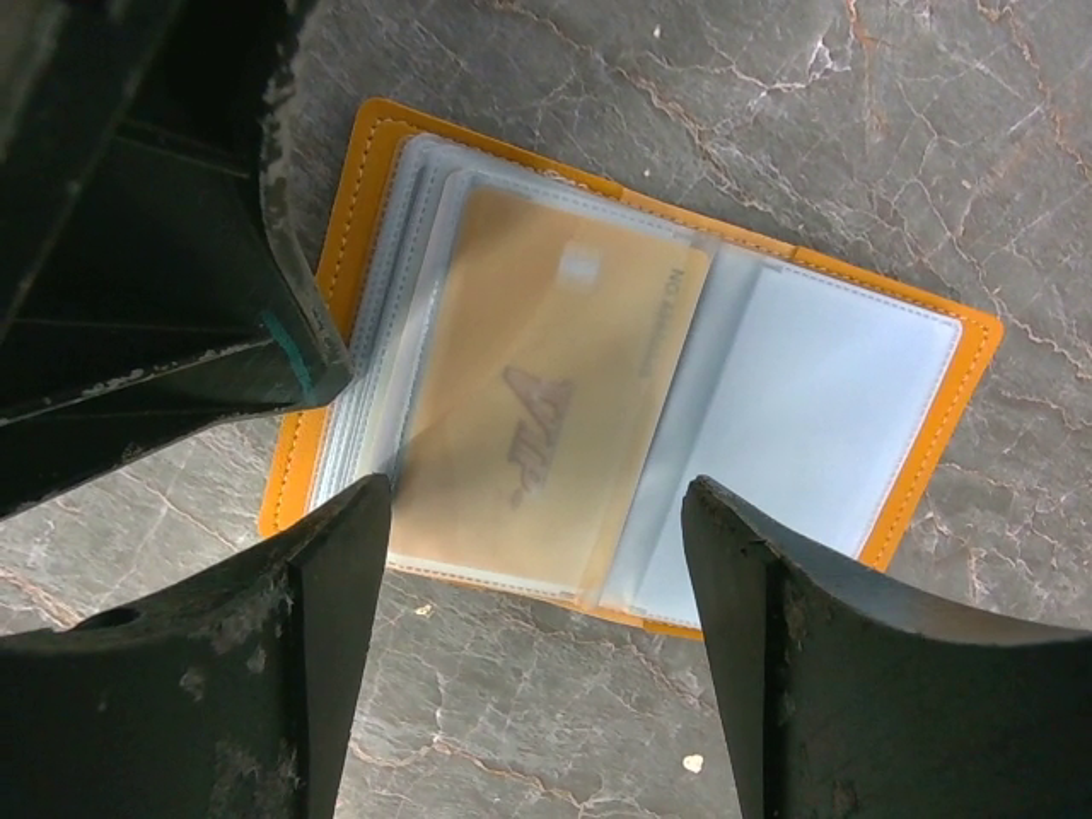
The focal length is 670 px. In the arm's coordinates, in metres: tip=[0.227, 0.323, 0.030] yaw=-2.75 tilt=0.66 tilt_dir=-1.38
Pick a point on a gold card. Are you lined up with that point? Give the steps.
Gold card: at (567, 307)
Where the gripper would land if lowered straight down: (527, 476)
Gap right in the picture: about 0.010 m
Gap up in the picture: about 0.040 m
Picture right, in the arm's axes = (cos(yaw), sin(yaw)) = (cos(-2.75), sin(-2.75)) = (-0.924, -0.382)
Picture up, in the arm's axes = (-sin(yaw), cos(yaw)) = (0.382, -0.924)
Move = gap right * picture right + gap up * picture up = 0.010 * (-0.924, -0.382) + 0.040 * (0.382, -0.924) = (0.006, -0.041) m
New position = tip + move = (0.227, 0.323) + (0.006, -0.041) = (0.233, 0.282) m
Distance to move = sqrt(0.006^2 + (-0.041)^2) = 0.041 m
Lined up (within 0.02 m)? 0.041 >= 0.02, so no
